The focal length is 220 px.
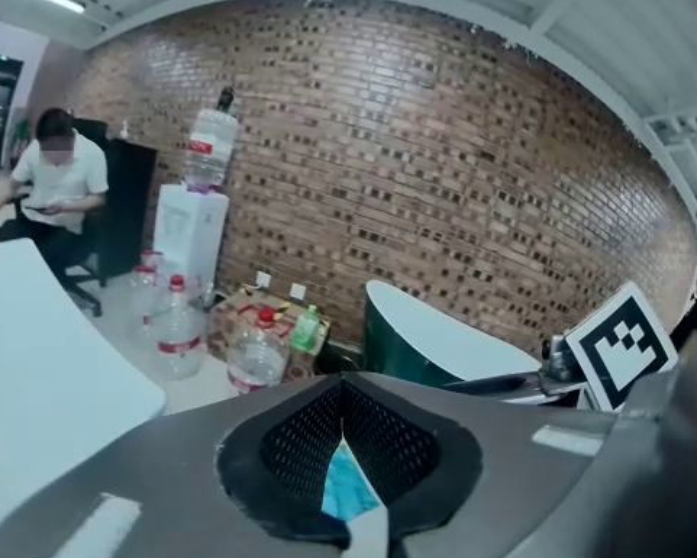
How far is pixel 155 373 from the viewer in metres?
0.773

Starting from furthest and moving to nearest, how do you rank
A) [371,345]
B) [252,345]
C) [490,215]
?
[490,215], [371,345], [252,345]

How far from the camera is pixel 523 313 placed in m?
1.254

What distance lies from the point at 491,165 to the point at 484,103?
1.245 ft

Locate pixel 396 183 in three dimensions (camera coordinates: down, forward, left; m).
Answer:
(-0.520, 1.119, -0.268)

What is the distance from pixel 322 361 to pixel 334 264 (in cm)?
55.4

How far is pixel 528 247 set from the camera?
3.722 ft

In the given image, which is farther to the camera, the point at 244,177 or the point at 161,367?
the point at 244,177

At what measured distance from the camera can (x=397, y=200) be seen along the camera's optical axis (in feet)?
3.756

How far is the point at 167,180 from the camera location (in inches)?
48.36

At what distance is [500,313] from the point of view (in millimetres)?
1269

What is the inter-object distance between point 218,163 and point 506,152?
5.377 ft

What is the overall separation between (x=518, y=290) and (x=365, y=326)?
1.060 meters

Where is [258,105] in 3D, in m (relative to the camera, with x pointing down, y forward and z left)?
(-1.073, 1.041, 0.548)

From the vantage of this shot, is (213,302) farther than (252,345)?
Yes

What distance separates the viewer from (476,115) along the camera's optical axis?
37.60 inches

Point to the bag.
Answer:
[351,484]

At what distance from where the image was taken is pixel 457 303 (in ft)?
4.190
